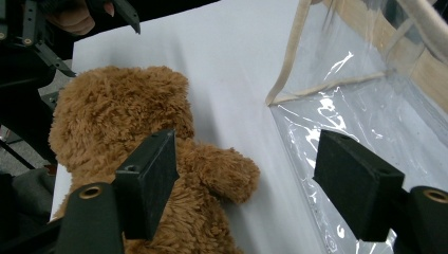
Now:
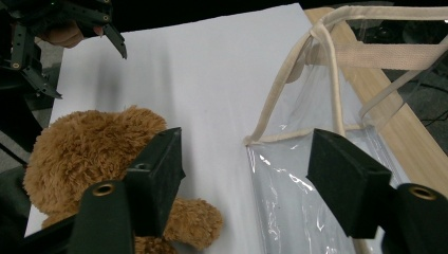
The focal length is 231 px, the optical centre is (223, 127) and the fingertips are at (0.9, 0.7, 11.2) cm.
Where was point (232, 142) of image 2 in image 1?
[254, 103]
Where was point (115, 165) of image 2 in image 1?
[143, 107]
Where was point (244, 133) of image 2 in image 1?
[264, 95]
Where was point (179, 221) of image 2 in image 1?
[215, 163]
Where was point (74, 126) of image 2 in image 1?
[96, 75]
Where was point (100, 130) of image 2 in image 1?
[123, 77]
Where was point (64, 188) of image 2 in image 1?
[93, 131]
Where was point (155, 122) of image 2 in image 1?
[177, 76]
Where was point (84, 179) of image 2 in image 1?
[112, 121]
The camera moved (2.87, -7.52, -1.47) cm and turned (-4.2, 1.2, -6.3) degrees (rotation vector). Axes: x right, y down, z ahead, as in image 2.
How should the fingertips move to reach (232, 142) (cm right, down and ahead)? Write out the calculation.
Match in image 1: (254, 103)
Lens distortion: small
Corrected for the turn = (254, 103) rotated by (4.2, -1.2, 6.3) degrees = (253, 89)
Disparity in y = 89 - 142 = -53 px
Pixels from centre = 89 - 127 = -38 px
Depth = (focal length · move down - pixels from centre · move ahead) / disparity = (231 · (-7.52) - (-38) · (-1.47)) / (-53) = (-1737.12 - 55.86) / (-53) = -1792.98 / (-53) = 33.8 cm
Right of the camera = (x - centre x) · depth / focal length = (232 - 223) · 33.8 / 231 = 1.3 cm
Down from the camera = (y - centre y) · depth / focal length = (142 - 127) · 33.8 / 231 = 2.2 cm
Offset = (right, down, depth) - fingertips = (1.3, 2.2, 33.8) - (0.9, 0.7, 11.2) = (0.4, 1.5, 22.6) cm
Between the fingers? no
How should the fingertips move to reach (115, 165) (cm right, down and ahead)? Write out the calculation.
Match in image 1: (143, 107)
Lens distortion: small
Corrected for the turn = (143, 107) rotated by (4.2, -1.2, 6.3) degrees = (140, 80)
Disparity in y = 80 - 165 = -85 px
Pixels from centre = 80 - 127 = -47 px
Depth = (focal length · move down - pixels from centre · move ahead) / disparity = (231 · (-7.52) - (-47) · (-1.47)) / (-85) = (-1737.12 - 69.09) / (-85) = -1806.21 / (-85) = 21.2 cm
Right of the camera ≈ -10.1 cm
Down from the camera ≈ 3.6 cm
Offset = (right, down, depth) - fingertips = (-10.1, 3.6, 21.2) - (0.9, 0.7, 11.2) = (-11.0, 2.9, 10.0) cm
Between the fingers? no
